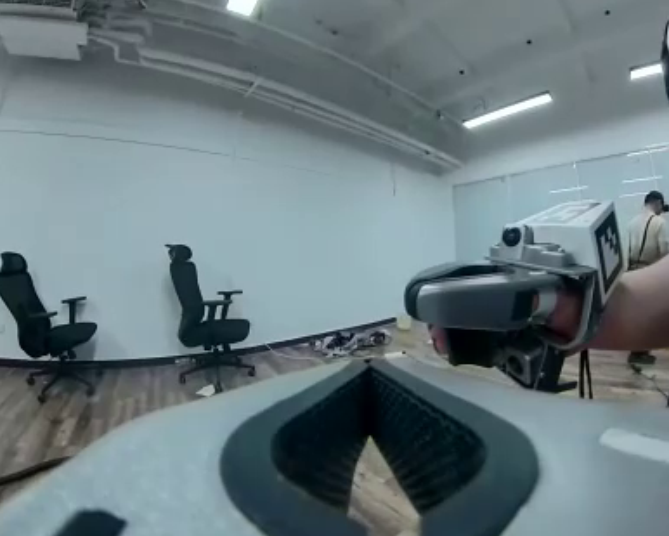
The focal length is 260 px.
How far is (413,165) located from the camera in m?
4.109

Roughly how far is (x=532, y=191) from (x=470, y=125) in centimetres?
147.3

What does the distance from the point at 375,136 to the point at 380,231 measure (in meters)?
1.355

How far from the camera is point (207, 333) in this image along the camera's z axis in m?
2.076

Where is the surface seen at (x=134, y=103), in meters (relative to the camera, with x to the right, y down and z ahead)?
(-2.029, -1.533, 1.949)

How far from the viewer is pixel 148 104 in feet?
6.649

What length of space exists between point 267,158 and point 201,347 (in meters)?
2.142

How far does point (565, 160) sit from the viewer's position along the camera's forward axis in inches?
105.56

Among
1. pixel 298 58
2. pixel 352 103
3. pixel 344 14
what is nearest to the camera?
pixel 344 14

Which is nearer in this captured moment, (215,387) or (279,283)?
(215,387)

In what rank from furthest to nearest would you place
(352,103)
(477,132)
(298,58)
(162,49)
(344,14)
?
(477,132)
(352,103)
(298,58)
(344,14)
(162,49)

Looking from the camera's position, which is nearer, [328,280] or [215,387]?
[215,387]

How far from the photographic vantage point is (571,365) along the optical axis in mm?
1820

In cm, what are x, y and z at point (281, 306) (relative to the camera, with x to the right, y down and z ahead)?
(-60.0, 43.7, 297.4)

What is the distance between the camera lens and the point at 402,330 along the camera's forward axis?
11.681 feet

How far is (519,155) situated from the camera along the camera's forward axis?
3.269 meters

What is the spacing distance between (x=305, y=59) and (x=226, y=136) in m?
1.310

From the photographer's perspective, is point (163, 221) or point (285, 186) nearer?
point (163, 221)

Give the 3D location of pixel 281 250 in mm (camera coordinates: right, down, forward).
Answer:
(-600, -190, 2942)

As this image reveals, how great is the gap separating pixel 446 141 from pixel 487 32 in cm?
219.9

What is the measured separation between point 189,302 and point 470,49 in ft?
13.675

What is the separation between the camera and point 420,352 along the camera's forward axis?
2.686 metres

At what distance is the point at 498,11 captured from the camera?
1.652 meters
